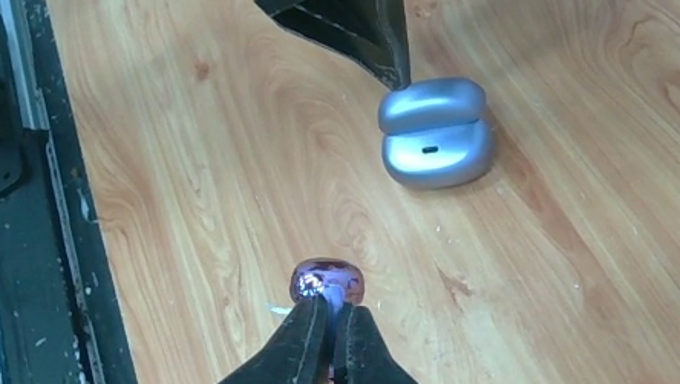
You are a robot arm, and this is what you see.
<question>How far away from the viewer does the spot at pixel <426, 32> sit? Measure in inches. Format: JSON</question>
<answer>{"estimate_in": 17.1}</answer>
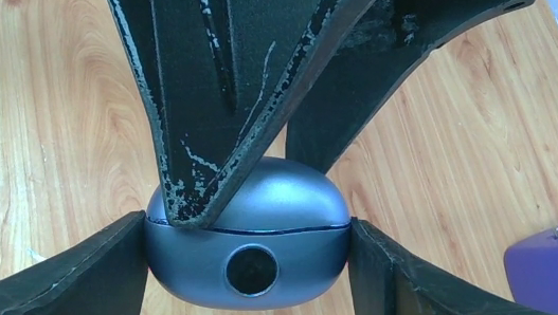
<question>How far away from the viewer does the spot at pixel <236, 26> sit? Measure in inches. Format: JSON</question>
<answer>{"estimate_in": 4.1}</answer>
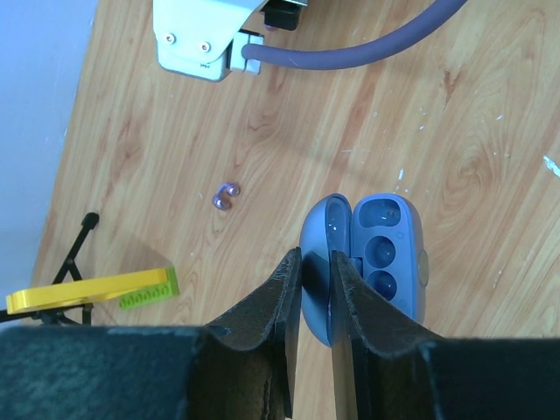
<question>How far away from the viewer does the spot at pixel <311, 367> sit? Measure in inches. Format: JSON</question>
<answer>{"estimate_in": 13.0}</answer>
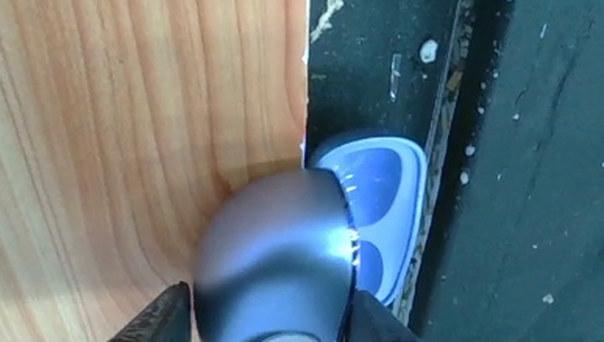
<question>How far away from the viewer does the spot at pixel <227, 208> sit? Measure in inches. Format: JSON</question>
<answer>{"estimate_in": 5.4}</answer>
